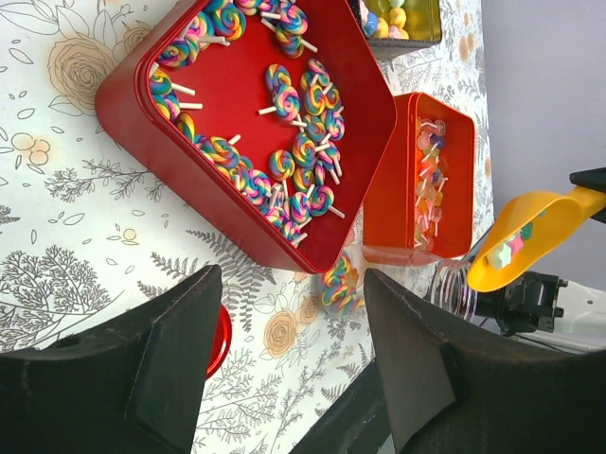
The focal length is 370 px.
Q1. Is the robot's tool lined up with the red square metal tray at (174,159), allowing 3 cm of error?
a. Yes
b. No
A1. b. No

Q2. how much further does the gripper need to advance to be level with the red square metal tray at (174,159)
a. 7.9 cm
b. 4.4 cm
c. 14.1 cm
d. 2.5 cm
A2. a. 7.9 cm

